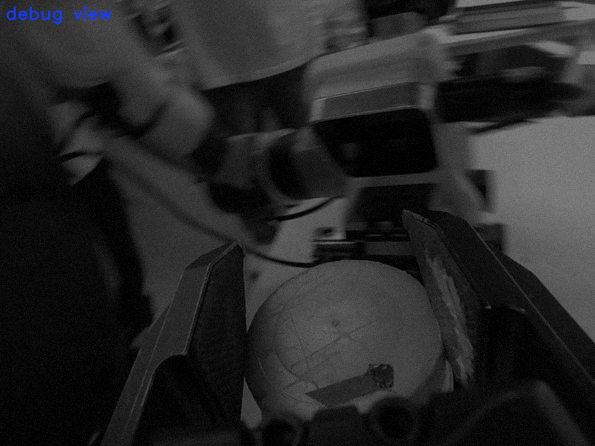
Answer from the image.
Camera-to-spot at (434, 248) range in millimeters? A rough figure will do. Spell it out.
Eighty-two millimetres
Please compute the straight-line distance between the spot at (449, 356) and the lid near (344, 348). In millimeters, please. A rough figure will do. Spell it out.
Twenty-two millimetres
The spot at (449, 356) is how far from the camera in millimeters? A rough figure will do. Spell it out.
Seventy-four millimetres
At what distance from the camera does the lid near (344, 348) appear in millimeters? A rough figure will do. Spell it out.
Eighty-two millimetres
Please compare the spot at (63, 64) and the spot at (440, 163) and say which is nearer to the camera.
The spot at (440, 163)
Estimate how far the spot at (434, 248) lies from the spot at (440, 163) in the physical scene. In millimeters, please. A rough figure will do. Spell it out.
Sixty-five millimetres
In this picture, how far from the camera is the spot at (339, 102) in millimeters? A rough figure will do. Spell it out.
One hundred twenty-four millimetres
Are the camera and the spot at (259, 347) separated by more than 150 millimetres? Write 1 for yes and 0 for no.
0
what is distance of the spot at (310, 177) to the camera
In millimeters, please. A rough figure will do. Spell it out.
Two hundred ninety-three millimetres
